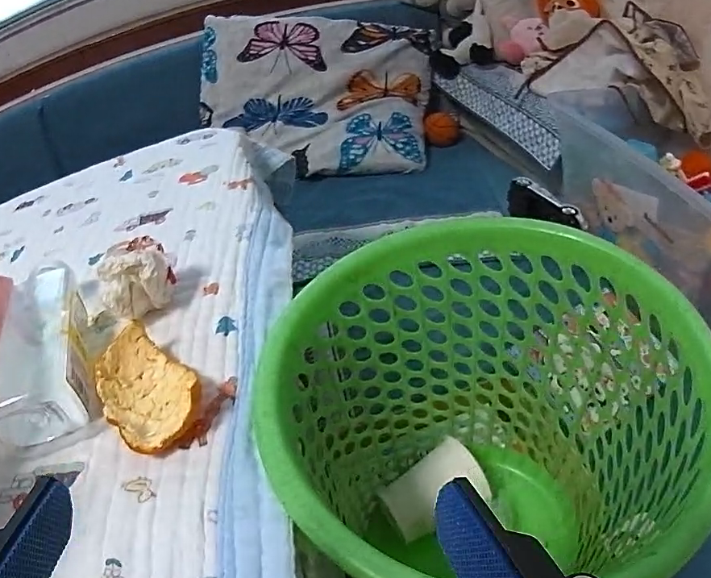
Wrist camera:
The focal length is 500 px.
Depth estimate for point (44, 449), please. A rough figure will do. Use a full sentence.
Relative to the camera, point (44, 449) sits at a depth of 233mm.
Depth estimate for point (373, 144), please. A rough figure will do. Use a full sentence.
Relative to the camera, point (373, 144) sits at a depth of 1113mm.
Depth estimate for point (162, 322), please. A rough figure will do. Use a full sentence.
Relative to the camera, point (162, 322) sits at a depth of 310mm.
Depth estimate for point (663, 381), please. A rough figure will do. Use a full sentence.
Relative to the camera, point (663, 381) sits at a depth of 271mm.
